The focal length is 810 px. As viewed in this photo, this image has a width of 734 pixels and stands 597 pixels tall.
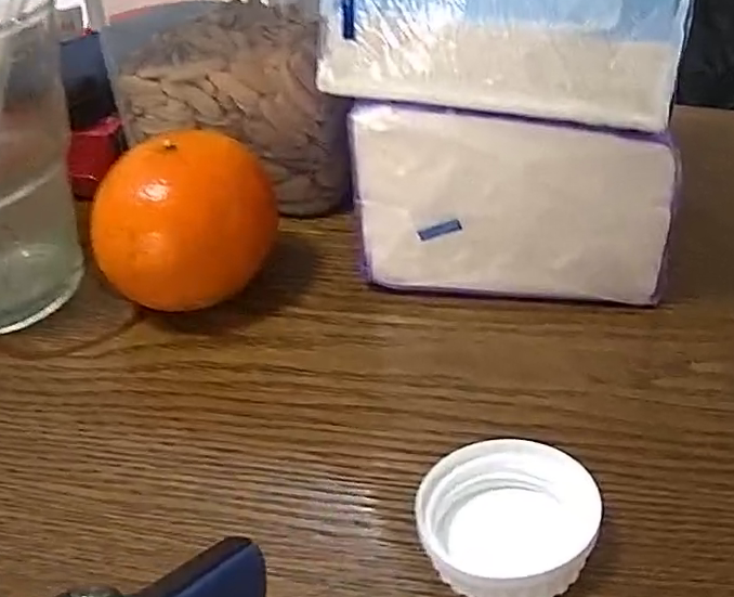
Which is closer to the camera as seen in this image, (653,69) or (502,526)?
(502,526)

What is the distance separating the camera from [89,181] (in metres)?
0.344

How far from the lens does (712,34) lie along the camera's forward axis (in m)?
1.308

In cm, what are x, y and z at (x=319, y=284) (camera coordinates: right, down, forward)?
(-1.6, -0.5, 28.0)

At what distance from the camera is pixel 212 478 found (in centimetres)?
21.1

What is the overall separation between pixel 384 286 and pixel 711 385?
0.110m

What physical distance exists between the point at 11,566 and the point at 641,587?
158 mm

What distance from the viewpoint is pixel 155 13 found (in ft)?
0.926

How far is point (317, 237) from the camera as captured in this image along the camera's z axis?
12.02 inches

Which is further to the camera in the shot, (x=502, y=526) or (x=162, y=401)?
(x=162, y=401)

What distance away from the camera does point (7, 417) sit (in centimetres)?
23.9

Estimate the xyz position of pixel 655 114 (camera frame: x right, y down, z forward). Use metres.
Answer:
(0.077, -0.051, 0.207)

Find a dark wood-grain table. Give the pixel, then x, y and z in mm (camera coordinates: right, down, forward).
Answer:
(310, 403), at (-17, 30, 230)

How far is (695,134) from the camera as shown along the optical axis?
0.359 m

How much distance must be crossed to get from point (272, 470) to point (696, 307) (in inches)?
5.71

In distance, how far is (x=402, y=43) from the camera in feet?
0.717

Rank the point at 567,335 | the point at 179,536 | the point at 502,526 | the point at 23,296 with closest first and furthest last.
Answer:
the point at 502,526 < the point at 179,536 < the point at 567,335 < the point at 23,296
